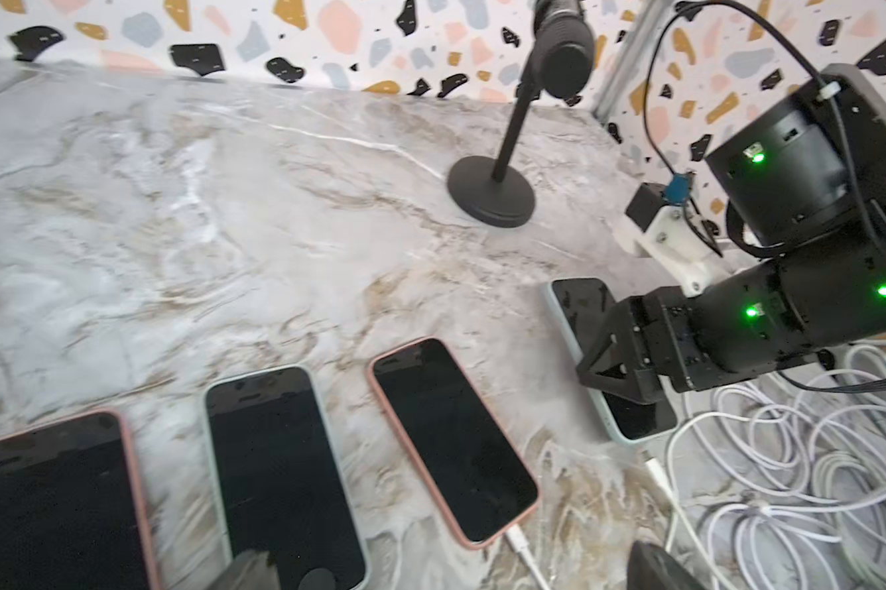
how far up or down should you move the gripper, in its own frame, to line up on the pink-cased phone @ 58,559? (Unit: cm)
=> down 11.5
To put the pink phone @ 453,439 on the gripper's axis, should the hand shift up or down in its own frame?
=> down
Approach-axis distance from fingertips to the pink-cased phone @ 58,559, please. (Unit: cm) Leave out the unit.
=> 8.6
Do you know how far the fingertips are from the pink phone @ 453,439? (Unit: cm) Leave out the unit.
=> 23.4
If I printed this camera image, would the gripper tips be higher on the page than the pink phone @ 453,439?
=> no
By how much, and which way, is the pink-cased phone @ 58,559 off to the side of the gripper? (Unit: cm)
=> left 19.8
